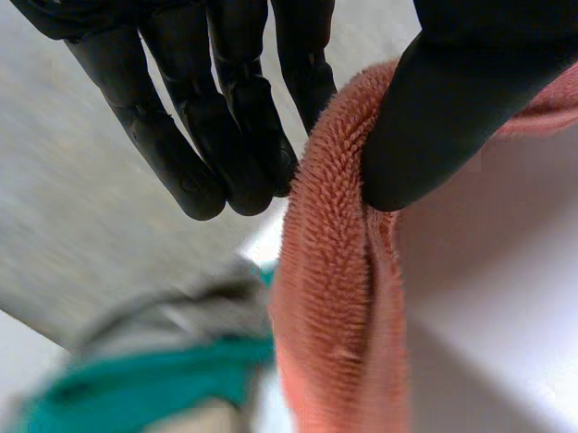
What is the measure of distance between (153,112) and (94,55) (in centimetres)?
2.2

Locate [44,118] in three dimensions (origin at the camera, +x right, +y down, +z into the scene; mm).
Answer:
(-361, -145, 533)

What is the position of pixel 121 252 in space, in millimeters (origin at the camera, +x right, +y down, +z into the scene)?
(-278, 60, 600)

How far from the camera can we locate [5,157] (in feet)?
1.73

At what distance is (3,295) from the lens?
1.843 feet

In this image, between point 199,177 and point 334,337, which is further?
point 199,177

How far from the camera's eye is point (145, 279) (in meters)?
0.62

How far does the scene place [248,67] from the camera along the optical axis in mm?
131

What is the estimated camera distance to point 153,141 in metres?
0.12

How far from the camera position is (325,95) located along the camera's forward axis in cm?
14.2

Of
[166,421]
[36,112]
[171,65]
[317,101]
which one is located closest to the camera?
[171,65]

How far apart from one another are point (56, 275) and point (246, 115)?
23.13 inches

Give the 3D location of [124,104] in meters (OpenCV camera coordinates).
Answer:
(-0.052, -0.035, 0.114)

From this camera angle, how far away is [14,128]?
0.53 m

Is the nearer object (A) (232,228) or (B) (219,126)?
(B) (219,126)

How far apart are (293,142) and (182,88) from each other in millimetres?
542

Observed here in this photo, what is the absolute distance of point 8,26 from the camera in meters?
0.50

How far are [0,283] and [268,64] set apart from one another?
55.3 centimetres

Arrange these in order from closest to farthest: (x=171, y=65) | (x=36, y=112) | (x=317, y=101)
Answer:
1. (x=171, y=65)
2. (x=317, y=101)
3. (x=36, y=112)

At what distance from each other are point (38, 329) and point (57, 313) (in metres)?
0.04

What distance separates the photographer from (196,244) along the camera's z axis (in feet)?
2.08

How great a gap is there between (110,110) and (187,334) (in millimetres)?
405

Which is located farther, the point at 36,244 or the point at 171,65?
the point at 36,244
